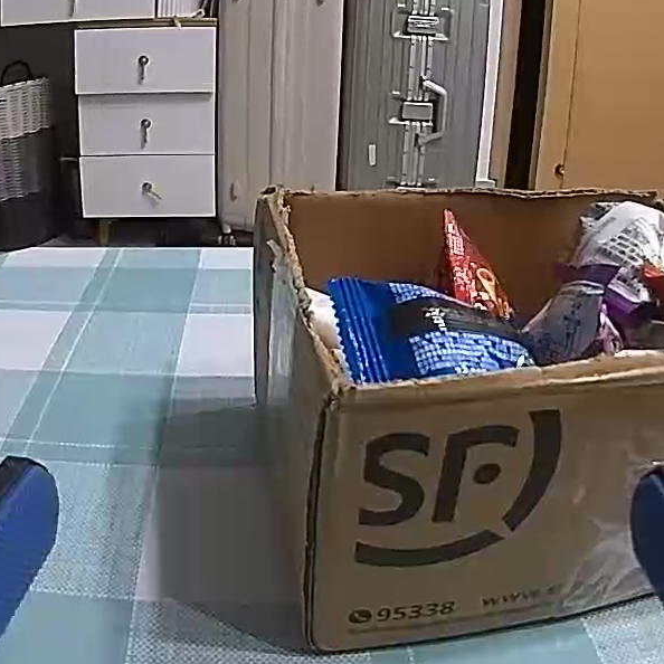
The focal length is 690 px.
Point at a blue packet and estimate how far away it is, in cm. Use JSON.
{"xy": [397, 329], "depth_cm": 20.6}
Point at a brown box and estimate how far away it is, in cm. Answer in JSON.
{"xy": [440, 505], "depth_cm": 17.7}
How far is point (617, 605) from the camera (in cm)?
22.0
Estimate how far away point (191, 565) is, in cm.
23.7
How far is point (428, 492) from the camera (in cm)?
17.4
